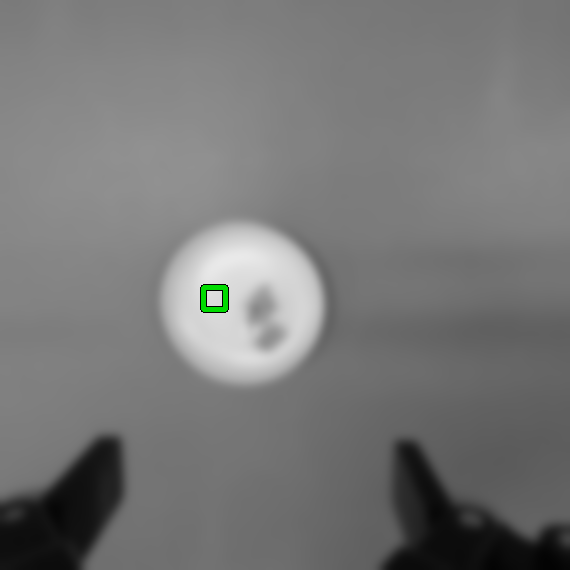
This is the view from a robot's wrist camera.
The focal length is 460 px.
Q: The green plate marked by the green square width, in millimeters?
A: Approx. 200 millimetres
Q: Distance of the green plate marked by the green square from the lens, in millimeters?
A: Approx. 585 millimetres
